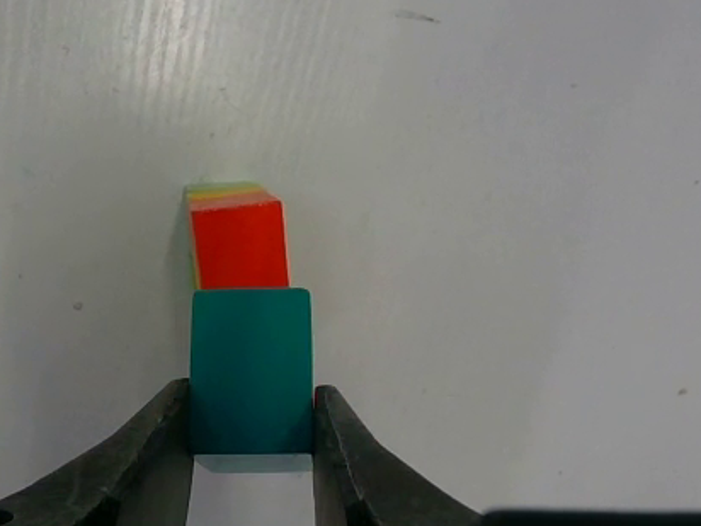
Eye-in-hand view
1. Checking: how far is the teal block at [250, 377] from my camera right now? Measure in millimeters. Return JSON.
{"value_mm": 140}
2. Please work out how wide the teal block at [250, 377] is. Measure in millimeters. Return JSON.
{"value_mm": 25}
